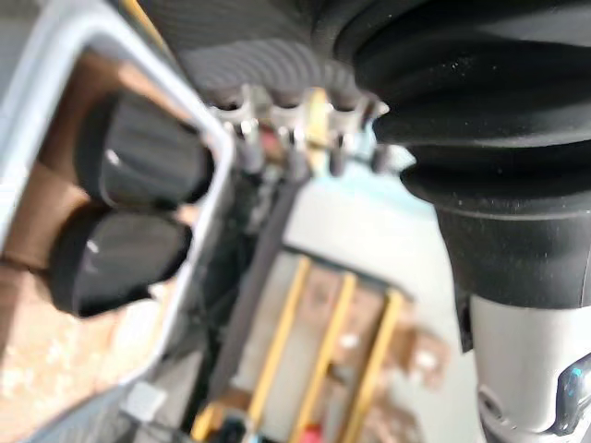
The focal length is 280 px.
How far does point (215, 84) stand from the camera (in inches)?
3.77

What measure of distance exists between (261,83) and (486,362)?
0.112m

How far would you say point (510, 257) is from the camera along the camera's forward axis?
62mm

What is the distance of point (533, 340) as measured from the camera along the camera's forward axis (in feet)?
0.218

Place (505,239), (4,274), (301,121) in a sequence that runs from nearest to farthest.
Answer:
(505,239) → (301,121) → (4,274)

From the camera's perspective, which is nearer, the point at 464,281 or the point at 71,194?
the point at 464,281

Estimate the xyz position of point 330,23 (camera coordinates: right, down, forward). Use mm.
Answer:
(6, -46, 62)

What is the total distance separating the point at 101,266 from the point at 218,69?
14.59 inches

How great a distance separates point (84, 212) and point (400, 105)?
0.410 m

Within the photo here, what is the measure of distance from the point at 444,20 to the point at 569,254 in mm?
51

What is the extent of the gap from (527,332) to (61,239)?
43.7 cm

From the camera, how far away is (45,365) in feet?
1.238

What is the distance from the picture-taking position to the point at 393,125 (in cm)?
6.1

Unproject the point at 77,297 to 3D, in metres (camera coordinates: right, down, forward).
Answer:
(-0.273, 0.079, 0.337)

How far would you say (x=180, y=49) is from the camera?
0.261 ft

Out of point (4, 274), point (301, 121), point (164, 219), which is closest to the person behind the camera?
point (301, 121)

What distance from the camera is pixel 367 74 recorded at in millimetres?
64

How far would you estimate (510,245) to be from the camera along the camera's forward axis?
2.42 inches

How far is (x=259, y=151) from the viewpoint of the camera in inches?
5.90

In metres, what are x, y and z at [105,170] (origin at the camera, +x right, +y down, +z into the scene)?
(-0.227, -0.071, 0.321)

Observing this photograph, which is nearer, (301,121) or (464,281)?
(464,281)

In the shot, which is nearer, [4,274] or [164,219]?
[4,274]
